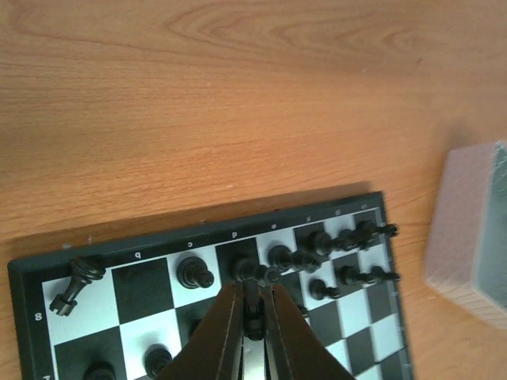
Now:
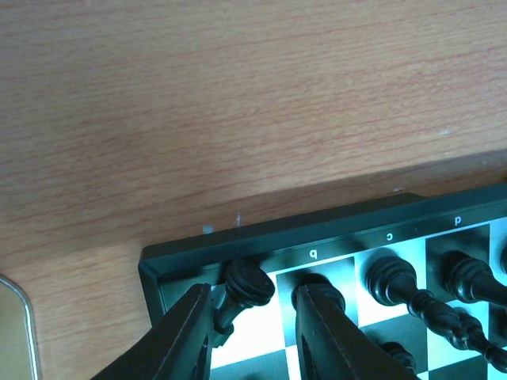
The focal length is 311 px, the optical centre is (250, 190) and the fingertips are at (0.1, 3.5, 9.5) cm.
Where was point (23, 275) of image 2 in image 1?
out of view
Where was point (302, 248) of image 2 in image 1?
[129, 251]
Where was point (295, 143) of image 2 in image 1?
[130, 190]
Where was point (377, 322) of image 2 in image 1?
[189, 304]
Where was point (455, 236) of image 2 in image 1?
[235, 244]
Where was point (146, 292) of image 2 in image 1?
[11, 284]
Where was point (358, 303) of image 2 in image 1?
[172, 290]
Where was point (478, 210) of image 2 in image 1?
[247, 229]
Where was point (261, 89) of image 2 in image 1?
[108, 158]
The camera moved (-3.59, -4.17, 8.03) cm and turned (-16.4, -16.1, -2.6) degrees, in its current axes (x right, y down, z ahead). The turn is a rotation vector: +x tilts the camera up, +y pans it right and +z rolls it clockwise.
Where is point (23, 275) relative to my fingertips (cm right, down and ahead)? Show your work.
Same point in image 1: out of view, so can't triangulate
Estimated depth ≈ 11.1 cm
Right of the camera = (x − centre x) × depth / focal length = (23 − 250) × 11.1 / 311 = -8.1 cm
Down from the camera = (y − centre y) × depth / focal length = (275 − 190) × 11.1 / 311 = 3.0 cm
Offset = (right, down, depth) − fingertips = (-8.1, 3.0, 11.1) − (0.1, 3.5, 9.5) = (-8.2, -0.5, 1.6) cm
Between the fingers? no
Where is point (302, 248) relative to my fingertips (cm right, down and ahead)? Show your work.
Same point in image 1: (129, 251)
Lens distortion: small
Corrected for the turn = (129, 251) rotated by (16.4, 16.1, 2.6) degrees = (223, 156)
Shift in y = 156 − 248 = -92 px
Pixels from centre = 156 − 190 = -34 px
Depth = (focal length × move down − pixels from centre × move ahead) / shift = (311 × (-4.17) − (-34) × 8.03) / (-92) = (-1296.87 − (-273.02)) / (-92) = -1023.85 / (-92) = 11.1 cm
Right of the camera = (x − centre x) × depth / focal length = (302 − 250) × 11.1 / 311 = 1.9 cm
Down from the camera = (y − centre y) × depth / focal length = (248 − 190) × 11.1 / 311 = 2.1 cm
Offset = (right, down, depth) − fingertips = (1.9, 2.1, 11.1) − (0.1, 3.5, 9.5) = (1.8, -1.4, 1.6) cm
Between the fingers? no
